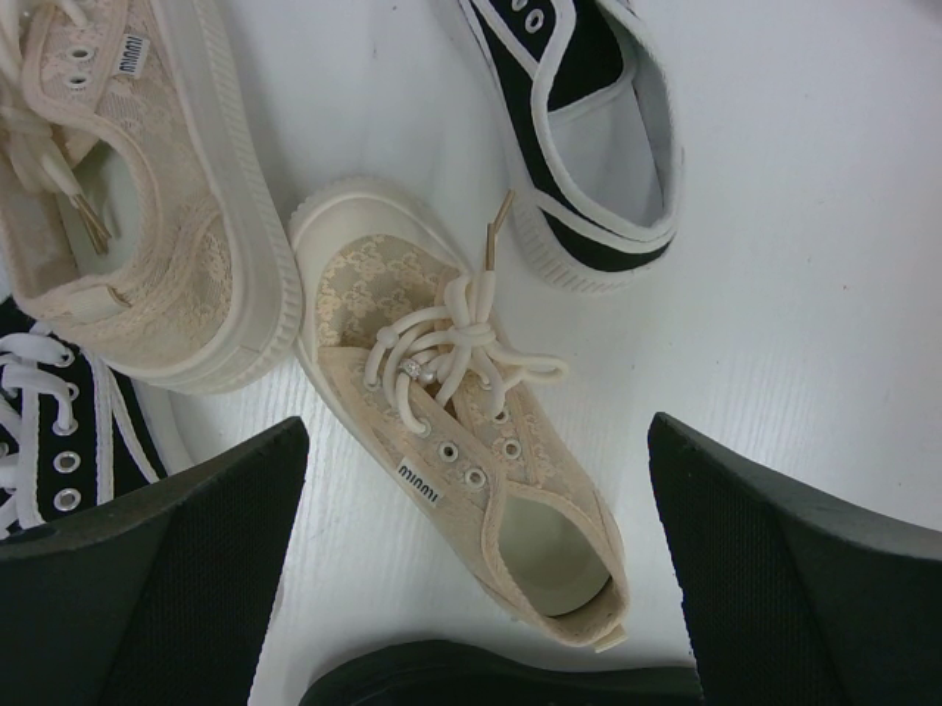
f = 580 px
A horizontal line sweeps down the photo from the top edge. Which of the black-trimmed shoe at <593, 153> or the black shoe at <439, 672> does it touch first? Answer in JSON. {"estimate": "the black-trimmed shoe"}
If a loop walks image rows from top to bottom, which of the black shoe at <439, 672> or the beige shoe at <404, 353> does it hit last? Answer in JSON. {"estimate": "the black shoe"}
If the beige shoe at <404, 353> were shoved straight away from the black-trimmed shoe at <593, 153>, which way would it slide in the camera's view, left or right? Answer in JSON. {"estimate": "left"}
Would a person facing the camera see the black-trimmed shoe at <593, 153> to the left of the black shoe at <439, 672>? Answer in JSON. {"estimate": "yes"}
